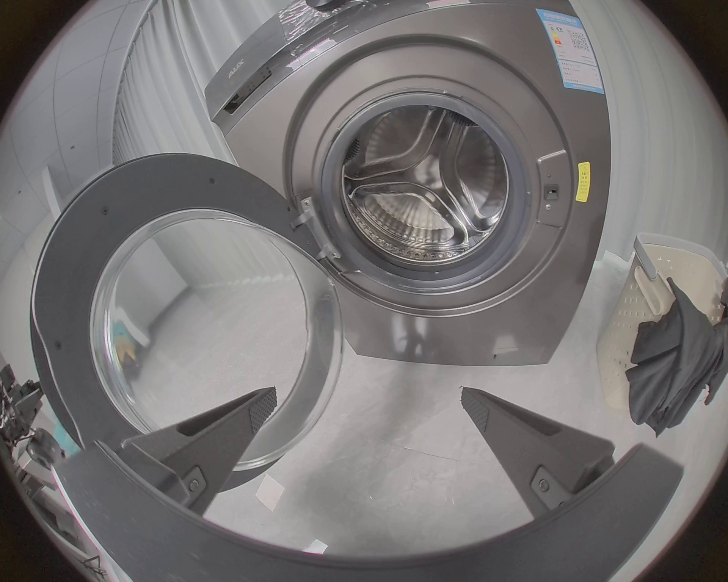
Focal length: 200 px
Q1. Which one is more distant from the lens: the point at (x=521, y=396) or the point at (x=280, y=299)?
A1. Looks like the point at (x=280, y=299).

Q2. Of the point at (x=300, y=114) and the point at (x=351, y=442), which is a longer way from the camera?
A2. The point at (x=351, y=442) is deeper.

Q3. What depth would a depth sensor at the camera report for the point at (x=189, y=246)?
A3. I'd say 1757 millimeters.

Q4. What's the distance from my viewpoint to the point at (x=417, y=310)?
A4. That's 409 millimeters.

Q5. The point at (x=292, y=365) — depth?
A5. Its depth is about 772 millimeters.

